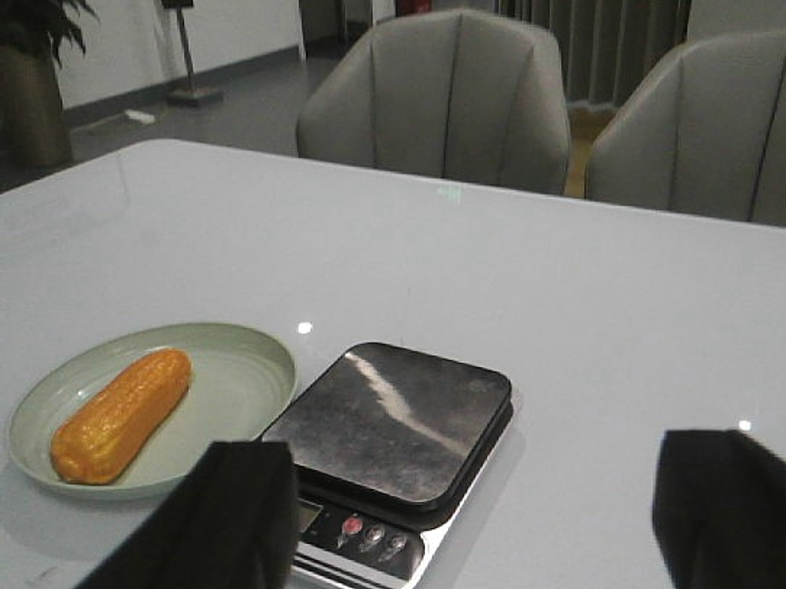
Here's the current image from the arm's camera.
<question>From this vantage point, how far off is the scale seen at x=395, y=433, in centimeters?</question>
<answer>46.5</answer>
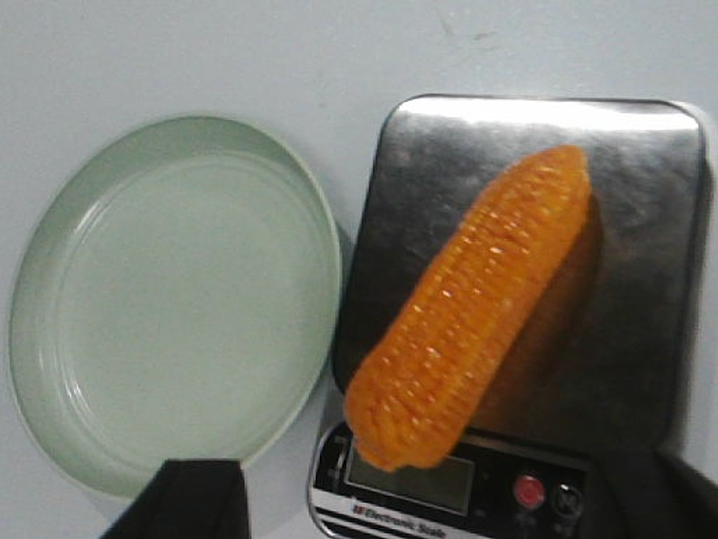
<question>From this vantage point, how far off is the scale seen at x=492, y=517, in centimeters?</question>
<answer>27.1</answer>
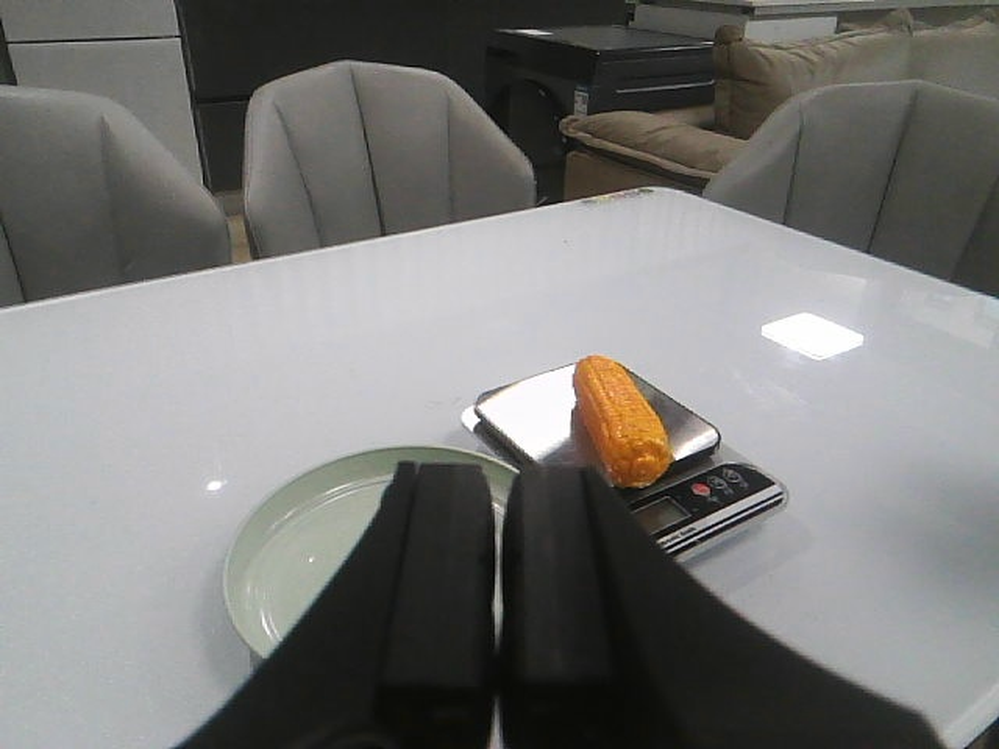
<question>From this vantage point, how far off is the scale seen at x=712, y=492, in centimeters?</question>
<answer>50.3</answer>
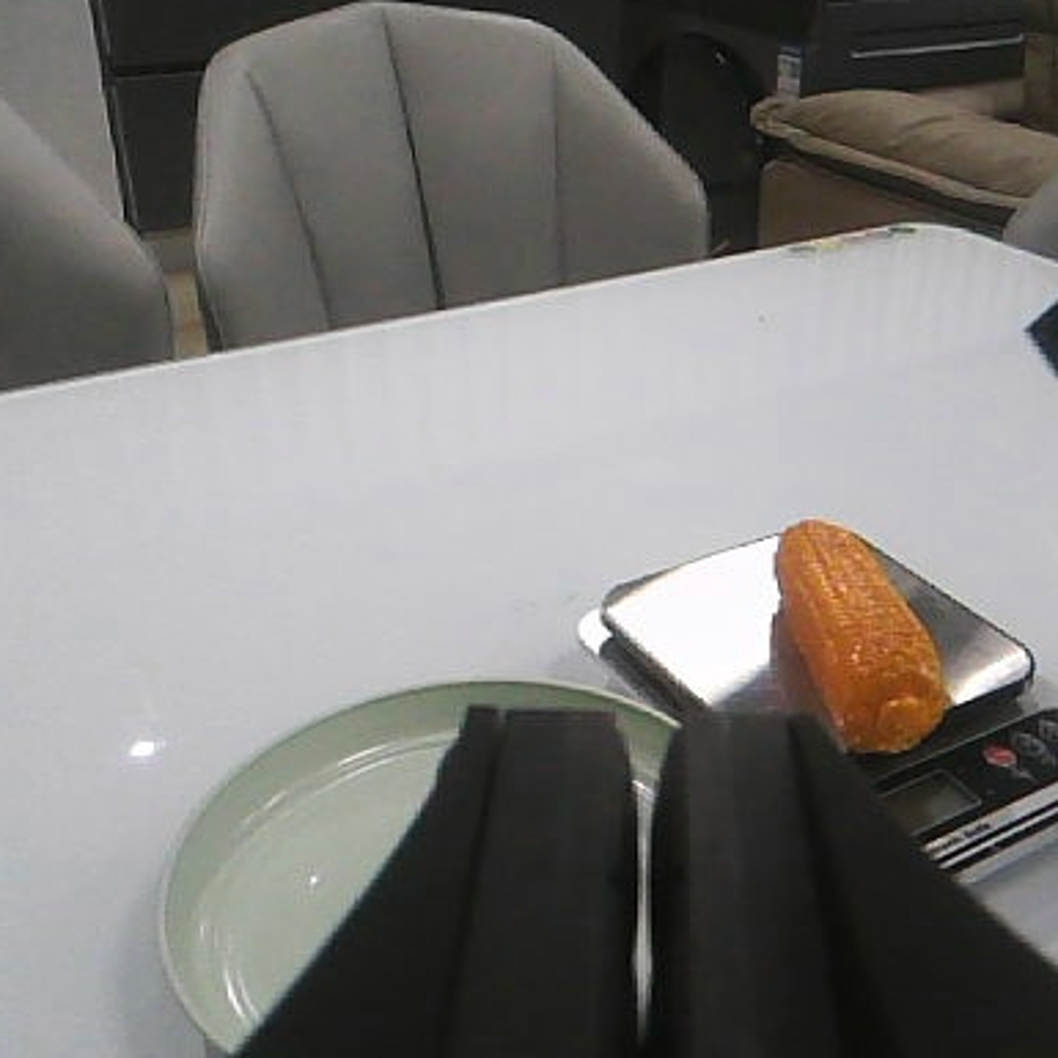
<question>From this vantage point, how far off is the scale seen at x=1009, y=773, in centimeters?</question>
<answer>49.5</answer>
